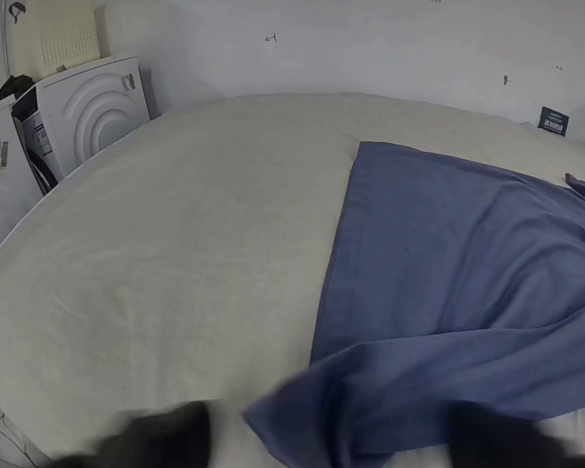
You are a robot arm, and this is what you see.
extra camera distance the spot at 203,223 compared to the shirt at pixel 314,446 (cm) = 18.9
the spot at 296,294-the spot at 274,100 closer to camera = spot at 296,294
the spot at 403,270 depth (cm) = 21.3
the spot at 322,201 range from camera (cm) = 30.8
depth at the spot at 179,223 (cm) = 30.8
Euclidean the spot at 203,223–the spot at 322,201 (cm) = 13.8
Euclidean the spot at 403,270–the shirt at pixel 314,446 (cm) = 15.6
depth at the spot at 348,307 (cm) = 19.1
